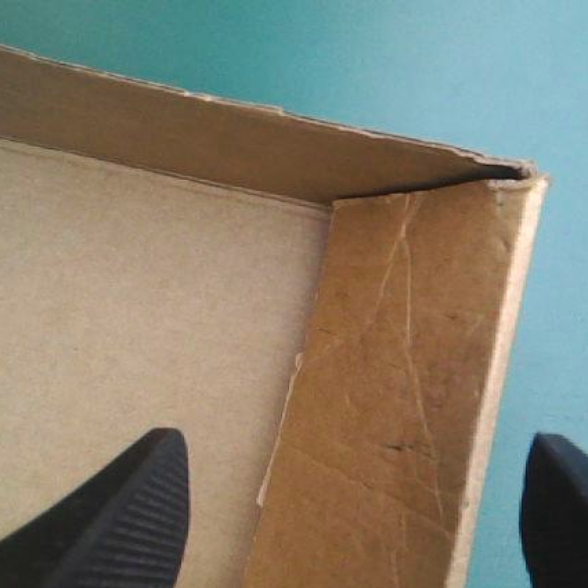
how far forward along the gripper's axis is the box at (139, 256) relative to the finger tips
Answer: About 0.158 m along the axis.
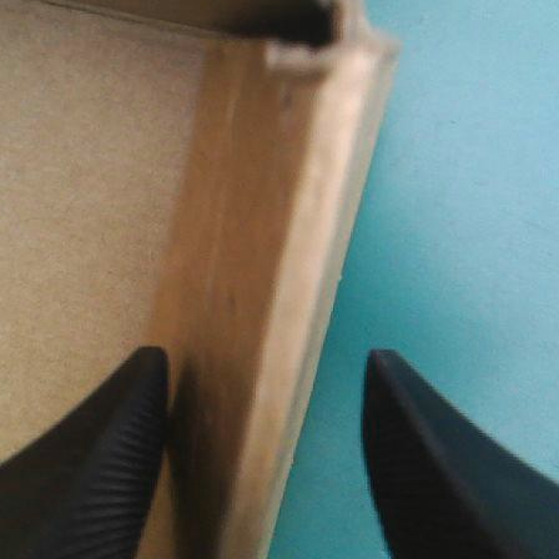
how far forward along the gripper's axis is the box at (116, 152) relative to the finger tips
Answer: About 0.086 m along the axis.
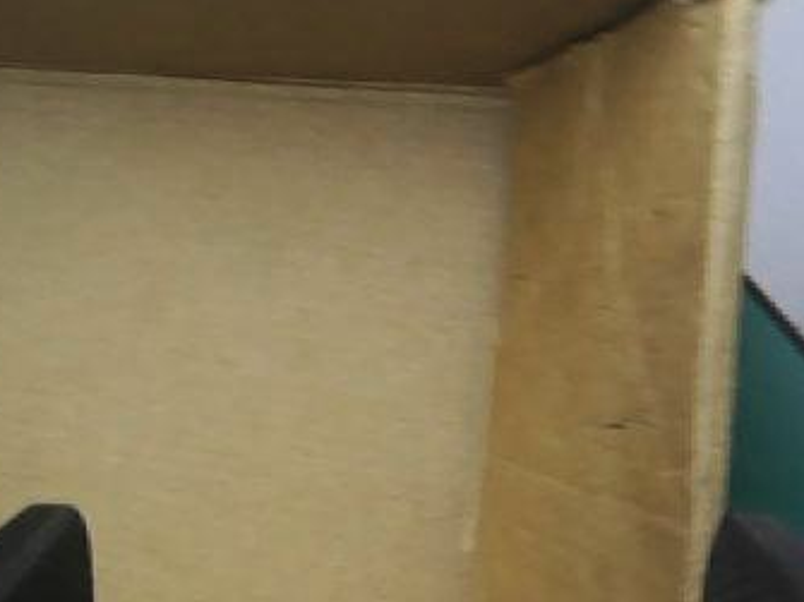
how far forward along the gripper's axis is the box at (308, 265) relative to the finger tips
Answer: About 0.214 m along the axis.
